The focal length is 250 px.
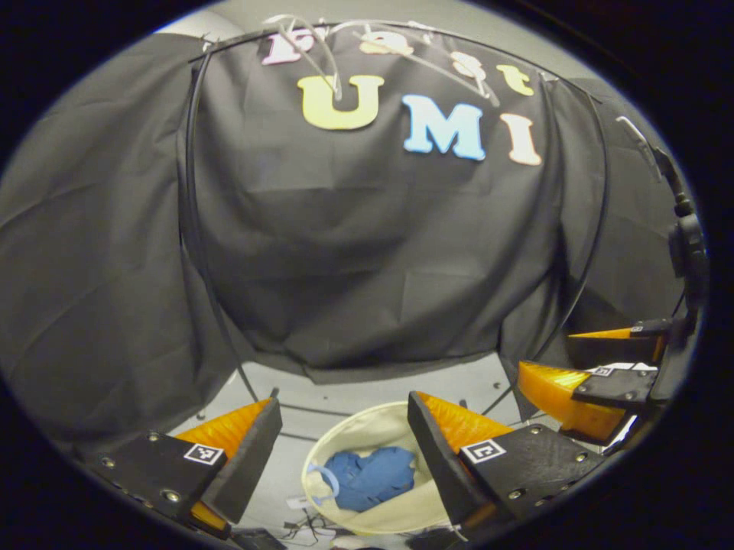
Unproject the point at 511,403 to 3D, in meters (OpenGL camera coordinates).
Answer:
(0.717, -0.689, -0.869)

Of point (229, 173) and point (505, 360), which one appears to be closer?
point (229, 173)

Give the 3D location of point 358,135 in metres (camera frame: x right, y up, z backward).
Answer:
(-0.014, 0.521, -0.684)

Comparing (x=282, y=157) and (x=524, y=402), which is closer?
(x=282, y=157)

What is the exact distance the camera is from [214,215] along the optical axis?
748 millimetres

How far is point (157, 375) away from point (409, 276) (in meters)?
1.020

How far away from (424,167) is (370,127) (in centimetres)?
23.6

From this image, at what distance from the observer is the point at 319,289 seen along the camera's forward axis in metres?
0.869

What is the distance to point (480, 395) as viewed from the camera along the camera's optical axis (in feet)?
2.885

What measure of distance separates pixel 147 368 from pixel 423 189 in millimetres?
1202

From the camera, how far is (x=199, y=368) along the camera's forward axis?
0.781m

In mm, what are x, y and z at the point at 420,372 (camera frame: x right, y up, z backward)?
(241, -479, -974)

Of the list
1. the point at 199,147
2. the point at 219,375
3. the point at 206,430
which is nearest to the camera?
the point at 206,430

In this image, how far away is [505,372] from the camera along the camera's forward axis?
38.54 inches

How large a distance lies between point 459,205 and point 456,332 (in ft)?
1.845

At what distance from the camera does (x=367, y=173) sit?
0.732 m

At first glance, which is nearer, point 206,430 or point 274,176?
point 206,430

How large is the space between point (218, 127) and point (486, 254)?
1.093 metres

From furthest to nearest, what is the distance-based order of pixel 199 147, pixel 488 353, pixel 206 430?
1. pixel 488 353
2. pixel 199 147
3. pixel 206 430

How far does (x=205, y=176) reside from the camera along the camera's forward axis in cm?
68.3

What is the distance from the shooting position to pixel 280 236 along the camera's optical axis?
2.609 feet

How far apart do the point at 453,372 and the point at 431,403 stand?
3.327 feet

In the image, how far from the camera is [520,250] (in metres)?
0.820
